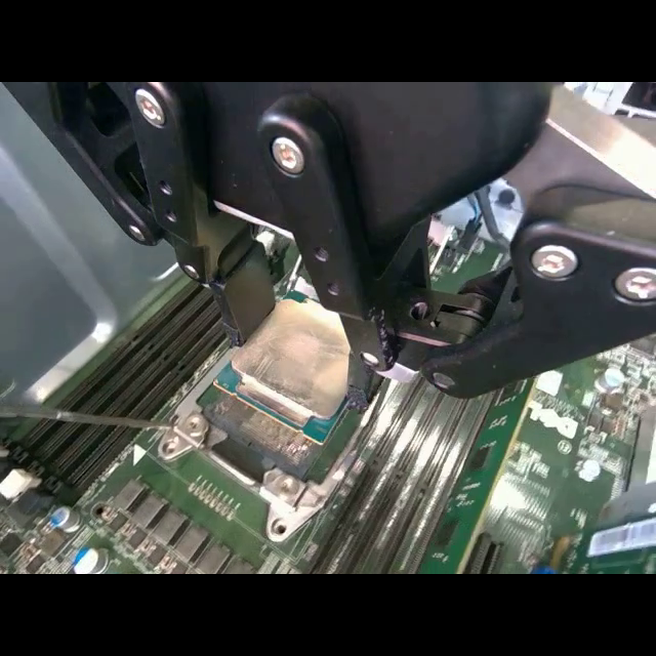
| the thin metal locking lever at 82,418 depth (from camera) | 12.9 cm |
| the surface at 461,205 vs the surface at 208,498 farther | The surface at 461,205 |
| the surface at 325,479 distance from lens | 15.9 cm |
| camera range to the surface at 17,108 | 12.6 cm |
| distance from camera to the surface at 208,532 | 14.8 cm |
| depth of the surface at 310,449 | 16.3 cm |
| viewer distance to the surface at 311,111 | 5.7 cm |
